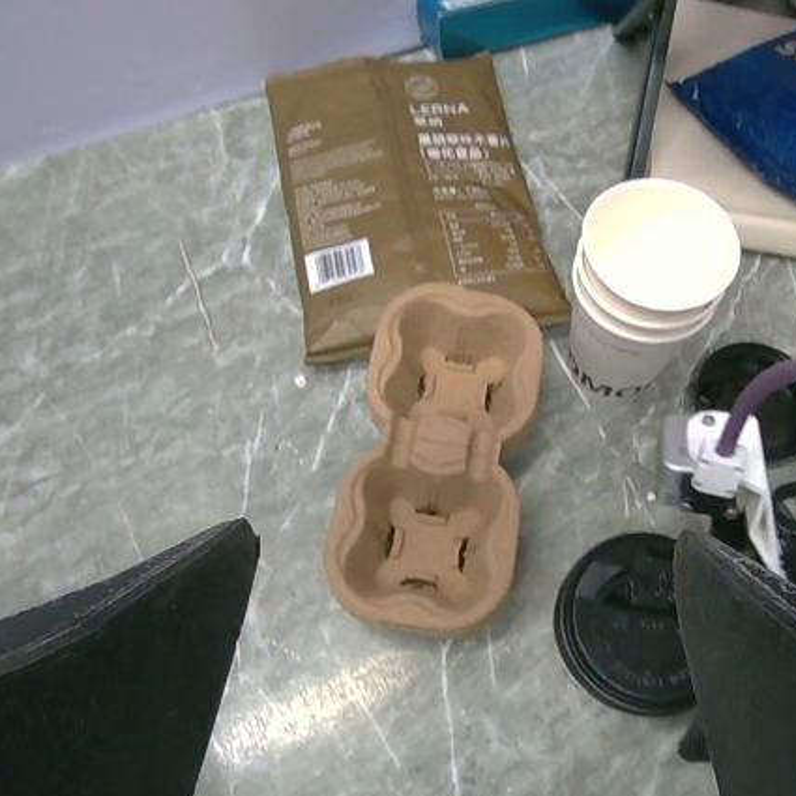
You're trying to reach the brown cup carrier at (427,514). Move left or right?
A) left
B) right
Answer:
A
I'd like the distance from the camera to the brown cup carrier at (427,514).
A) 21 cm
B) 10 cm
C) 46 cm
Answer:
C
